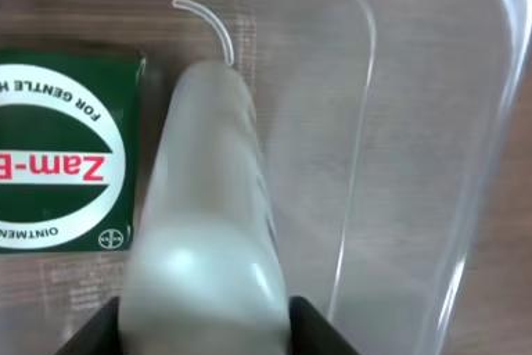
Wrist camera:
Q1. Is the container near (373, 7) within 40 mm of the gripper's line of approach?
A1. No.

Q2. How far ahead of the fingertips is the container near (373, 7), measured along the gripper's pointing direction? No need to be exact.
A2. About 116 mm.

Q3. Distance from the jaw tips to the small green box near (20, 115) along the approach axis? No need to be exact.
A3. About 43 mm.

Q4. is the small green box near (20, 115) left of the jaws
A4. Yes.

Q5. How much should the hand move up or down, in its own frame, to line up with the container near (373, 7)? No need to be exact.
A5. Up 48 mm.

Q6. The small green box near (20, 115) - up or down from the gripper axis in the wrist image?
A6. Up.

